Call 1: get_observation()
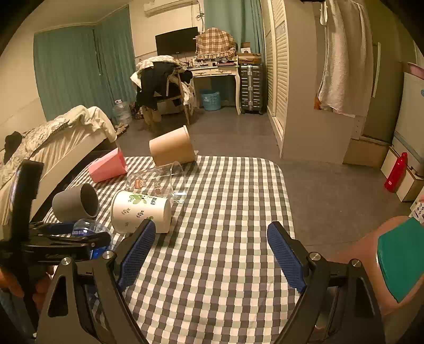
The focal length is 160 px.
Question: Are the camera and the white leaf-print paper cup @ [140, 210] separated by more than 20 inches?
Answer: nope

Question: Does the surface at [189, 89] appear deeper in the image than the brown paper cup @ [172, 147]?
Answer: yep

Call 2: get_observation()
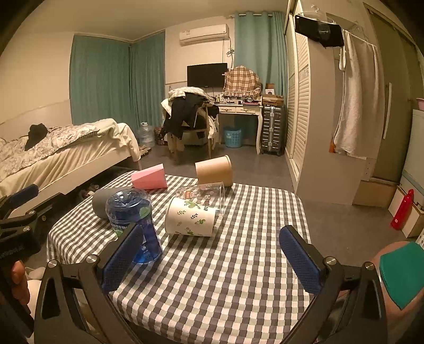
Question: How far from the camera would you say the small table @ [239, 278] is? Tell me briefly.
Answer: About 8.1 inches from the camera.

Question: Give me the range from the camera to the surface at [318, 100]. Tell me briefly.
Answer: Roughly 34.4 inches from the viewpoint.

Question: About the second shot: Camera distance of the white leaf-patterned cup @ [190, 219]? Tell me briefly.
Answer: About 10.3 inches from the camera.

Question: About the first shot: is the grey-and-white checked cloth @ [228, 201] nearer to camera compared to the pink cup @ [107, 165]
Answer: yep

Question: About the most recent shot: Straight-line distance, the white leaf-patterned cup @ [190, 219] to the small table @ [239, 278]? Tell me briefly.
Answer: Around 4.8 inches.

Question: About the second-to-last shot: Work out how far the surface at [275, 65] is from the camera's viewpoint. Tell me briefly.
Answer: About 52.7 inches from the camera.

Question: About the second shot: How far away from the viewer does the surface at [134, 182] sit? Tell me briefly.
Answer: 16.1 inches from the camera.

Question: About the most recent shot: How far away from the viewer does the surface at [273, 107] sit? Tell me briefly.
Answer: Close to 78.2 inches.

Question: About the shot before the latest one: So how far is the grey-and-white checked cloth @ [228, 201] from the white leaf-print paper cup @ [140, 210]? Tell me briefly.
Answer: Somewhere around 5.8 inches.

